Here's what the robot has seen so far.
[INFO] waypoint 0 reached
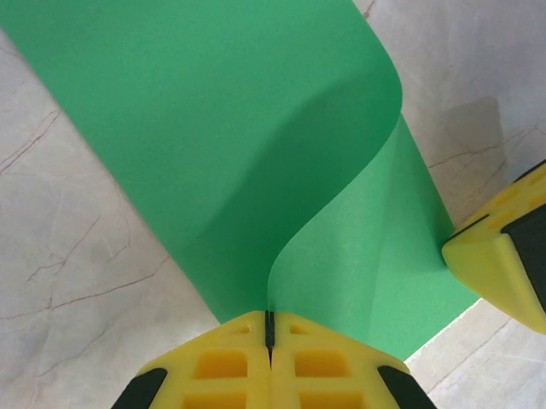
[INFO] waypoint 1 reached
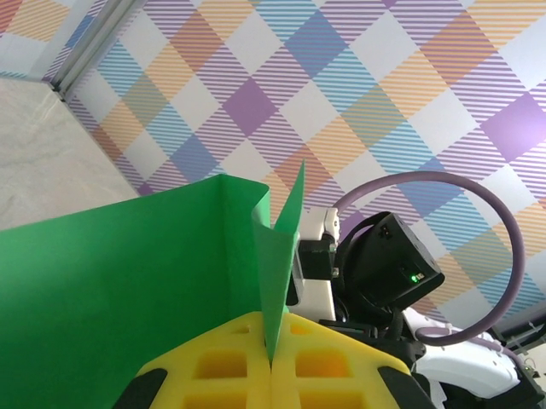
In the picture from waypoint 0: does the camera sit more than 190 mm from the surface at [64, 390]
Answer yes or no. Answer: no
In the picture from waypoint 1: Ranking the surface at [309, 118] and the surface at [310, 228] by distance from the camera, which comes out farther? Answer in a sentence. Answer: As for the surface at [309, 118] and the surface at [310, 228], the farther away is the surface at [309, 118].
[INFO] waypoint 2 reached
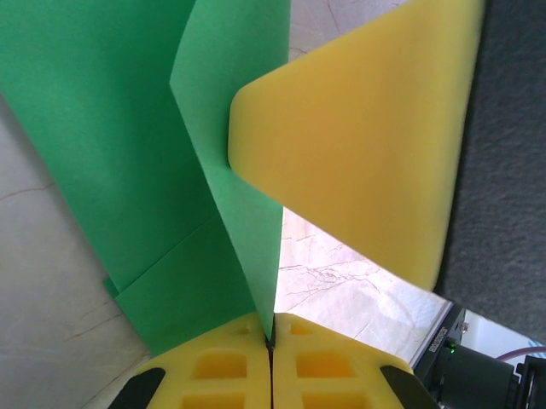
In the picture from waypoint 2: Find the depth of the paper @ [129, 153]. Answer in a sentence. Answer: The z-distance from the camera to the paper @ [129, 153] is 72 mm.
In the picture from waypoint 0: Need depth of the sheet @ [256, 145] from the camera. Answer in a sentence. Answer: From where the picture was taken, the sheet @ [256, 145] is about 109 mm away.
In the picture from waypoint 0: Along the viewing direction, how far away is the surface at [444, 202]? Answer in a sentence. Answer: The range from the camera to the surface at [444, 202] is 132 mm.
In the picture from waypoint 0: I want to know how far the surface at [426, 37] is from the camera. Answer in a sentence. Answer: The surface at [426, 37] has a depth from the camera of 122 mm.
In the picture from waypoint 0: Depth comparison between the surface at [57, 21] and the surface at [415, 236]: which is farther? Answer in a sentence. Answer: Between the surface at [57, 21] and the surface at [415, 236], the object deeper in the scene is the surface at [415, 236].
